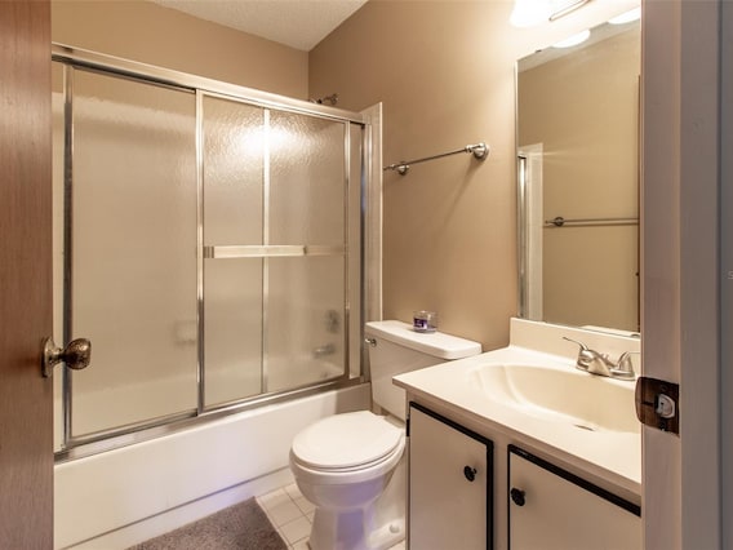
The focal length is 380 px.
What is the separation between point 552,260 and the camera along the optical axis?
132 centimetres

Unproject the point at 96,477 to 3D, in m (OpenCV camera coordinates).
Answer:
(-1.04, 0.77, 1.46)

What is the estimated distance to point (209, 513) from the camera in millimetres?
1701

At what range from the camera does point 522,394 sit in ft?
3.90

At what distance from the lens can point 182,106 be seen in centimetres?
184

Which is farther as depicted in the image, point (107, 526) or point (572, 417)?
point (107, 526)

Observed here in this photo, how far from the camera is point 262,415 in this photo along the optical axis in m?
1.85

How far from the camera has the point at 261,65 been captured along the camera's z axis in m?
2.43

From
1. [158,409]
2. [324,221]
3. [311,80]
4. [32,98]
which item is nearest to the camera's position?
[32,98]

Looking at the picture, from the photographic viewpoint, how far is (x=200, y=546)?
4.97 feet

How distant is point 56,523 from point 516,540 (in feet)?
5.21

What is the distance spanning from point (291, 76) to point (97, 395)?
217 centimetres

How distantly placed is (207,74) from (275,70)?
448 mm

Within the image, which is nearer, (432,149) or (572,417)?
(572,417)

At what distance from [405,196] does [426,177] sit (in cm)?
17

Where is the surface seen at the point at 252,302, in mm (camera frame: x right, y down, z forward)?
(-610, 147, 2040)

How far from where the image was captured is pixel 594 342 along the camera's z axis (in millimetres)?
1172

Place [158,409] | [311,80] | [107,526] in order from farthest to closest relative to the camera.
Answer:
[311,80] > [158,409] > [107,526]

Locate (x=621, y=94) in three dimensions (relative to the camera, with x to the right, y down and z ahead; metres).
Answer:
(0.74, -0.52, 1.13)

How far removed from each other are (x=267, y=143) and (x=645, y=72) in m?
1.77

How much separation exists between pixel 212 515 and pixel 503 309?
1541 millimetres

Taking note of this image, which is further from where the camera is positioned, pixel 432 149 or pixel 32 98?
pixel 432 149

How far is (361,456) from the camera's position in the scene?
1324 mm
